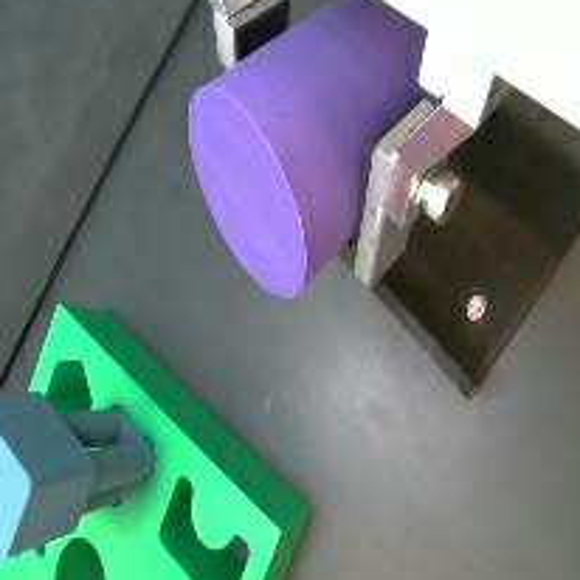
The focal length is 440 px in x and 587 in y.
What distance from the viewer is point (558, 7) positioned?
59mm

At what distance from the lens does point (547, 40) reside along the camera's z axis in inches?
2.44

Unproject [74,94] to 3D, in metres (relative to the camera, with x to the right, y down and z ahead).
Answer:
(-0.189, -0.129, 0.381)

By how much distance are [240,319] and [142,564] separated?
14.4 cm

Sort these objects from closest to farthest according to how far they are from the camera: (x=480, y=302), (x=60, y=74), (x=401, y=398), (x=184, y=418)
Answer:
(x=480, y=302) < (x=401, y=398) < (x=184, y=418) < (x=60, y=74)

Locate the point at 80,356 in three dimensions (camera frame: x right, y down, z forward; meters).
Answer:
(-0.163, 0.039, 0.339)

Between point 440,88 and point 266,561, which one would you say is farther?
point 266,561

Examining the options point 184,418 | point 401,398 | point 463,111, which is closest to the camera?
point 463,111

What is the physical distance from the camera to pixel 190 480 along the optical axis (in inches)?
11.38

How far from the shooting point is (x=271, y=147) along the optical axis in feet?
0.373

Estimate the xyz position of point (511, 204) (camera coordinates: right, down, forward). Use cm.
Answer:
(13.1, -3.8, 26.0)

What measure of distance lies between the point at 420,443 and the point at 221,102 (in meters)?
0.218

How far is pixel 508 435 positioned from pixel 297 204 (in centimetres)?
20.8

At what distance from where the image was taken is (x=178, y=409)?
0.318 metres

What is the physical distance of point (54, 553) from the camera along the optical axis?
33.3 centimetres

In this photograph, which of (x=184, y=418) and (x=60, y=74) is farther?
(x=60, y=74)

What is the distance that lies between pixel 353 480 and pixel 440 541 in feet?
0.194

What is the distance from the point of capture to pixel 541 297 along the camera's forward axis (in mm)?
260

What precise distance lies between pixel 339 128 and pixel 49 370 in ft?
1.050

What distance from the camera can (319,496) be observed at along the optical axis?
0.995 ft

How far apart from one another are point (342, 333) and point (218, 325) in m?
0.102

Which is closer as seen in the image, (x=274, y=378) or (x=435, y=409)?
(x=435, y=409)

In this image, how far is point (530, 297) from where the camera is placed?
0.256 meters
